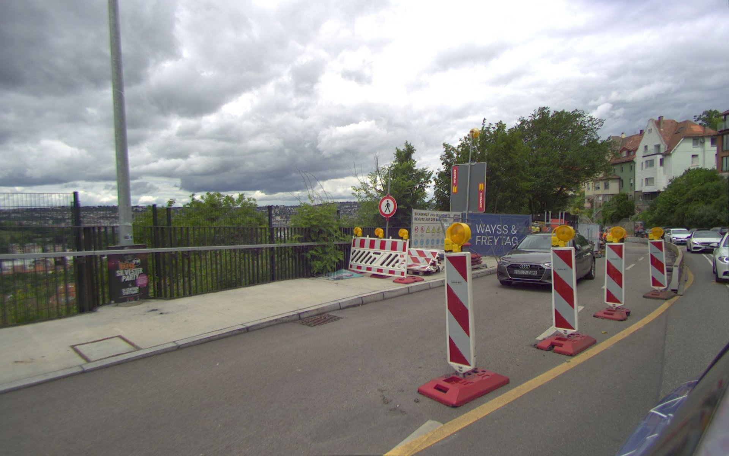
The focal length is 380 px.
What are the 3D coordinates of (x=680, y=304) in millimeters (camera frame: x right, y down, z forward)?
(6345, 1530, 7460)

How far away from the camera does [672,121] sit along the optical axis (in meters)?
76.8

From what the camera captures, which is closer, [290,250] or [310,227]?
[290,250]

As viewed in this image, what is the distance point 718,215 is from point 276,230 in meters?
62.7

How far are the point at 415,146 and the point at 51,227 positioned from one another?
1422 centimetres

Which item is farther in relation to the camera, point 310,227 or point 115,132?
point 310,227

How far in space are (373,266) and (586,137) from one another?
107ft

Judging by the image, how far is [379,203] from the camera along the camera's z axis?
35.7 feet

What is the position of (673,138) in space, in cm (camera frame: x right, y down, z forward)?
(6219, -1618, 7474)

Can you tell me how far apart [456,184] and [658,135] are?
86.8 metres

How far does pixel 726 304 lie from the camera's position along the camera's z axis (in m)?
7.31

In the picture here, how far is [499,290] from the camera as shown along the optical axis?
9233 millimetres

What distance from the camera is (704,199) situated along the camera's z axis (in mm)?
53781

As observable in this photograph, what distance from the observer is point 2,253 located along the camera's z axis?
5.44 m

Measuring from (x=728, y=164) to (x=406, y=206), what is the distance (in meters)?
72.7

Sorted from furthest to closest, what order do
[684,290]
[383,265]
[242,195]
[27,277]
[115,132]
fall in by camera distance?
[242,195] > [383,265] > [684,290] > [115,132] > [27,277]

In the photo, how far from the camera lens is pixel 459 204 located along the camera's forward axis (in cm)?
1301

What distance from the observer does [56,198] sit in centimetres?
615

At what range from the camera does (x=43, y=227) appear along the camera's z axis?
5.89 metres

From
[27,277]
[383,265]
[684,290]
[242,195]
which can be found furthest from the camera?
[242,195]

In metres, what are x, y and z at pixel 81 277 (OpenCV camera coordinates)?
(-4.76, 0.88, 6.44)

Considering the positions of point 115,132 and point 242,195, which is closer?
point 115,132

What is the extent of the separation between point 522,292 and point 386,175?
360 inches
